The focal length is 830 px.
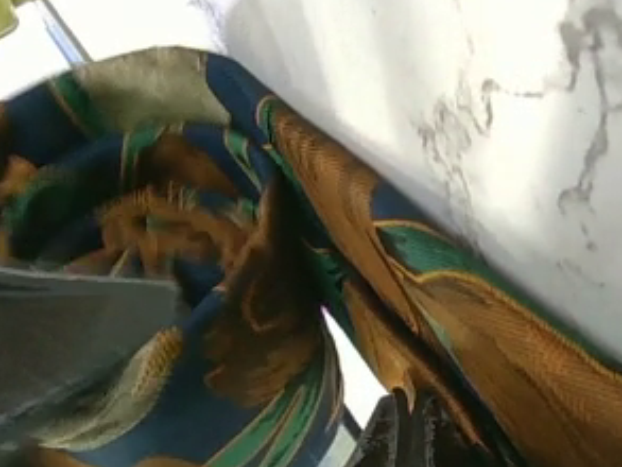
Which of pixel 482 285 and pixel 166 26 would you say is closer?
pixel 482 285

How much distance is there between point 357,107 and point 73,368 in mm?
56

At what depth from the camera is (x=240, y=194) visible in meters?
0.170

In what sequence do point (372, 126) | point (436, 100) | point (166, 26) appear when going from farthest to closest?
point (166, 26) > point (372, 126) > point (436, 100)

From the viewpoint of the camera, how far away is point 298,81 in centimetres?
13.5

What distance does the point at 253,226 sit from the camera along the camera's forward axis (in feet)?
0.536

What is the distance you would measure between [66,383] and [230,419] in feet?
0.117

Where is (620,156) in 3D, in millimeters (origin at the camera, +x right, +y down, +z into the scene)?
(24, -6, 62)

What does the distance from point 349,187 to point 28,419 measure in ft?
0.189

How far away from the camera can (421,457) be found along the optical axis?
109 millimetres

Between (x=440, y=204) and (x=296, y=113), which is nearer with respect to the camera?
(x=440, y=204)

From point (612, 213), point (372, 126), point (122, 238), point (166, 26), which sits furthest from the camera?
point (166, 26)

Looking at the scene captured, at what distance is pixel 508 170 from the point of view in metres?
0.081

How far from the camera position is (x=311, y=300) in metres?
0.163

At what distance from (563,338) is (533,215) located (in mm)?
14

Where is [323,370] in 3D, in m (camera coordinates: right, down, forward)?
(0.003, 0.028, 0.170)

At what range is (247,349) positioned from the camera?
14.8 cm

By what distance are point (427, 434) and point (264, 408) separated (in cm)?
4.7

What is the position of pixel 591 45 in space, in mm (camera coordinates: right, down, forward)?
(20, -13, 58)

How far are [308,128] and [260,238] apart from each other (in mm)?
23

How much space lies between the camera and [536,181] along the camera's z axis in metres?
0.077

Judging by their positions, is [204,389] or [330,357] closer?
[204,389]

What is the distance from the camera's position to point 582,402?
3.12 inches
